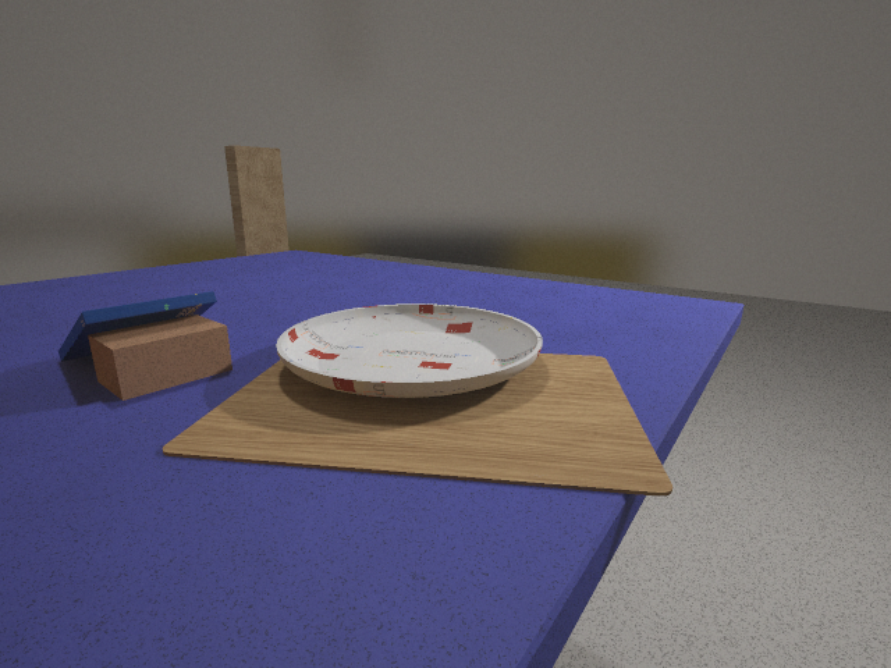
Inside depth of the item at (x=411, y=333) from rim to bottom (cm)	2.1
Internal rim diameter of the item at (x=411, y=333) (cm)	20.4
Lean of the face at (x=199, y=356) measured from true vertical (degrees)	0
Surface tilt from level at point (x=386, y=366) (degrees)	0
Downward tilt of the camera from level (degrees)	17
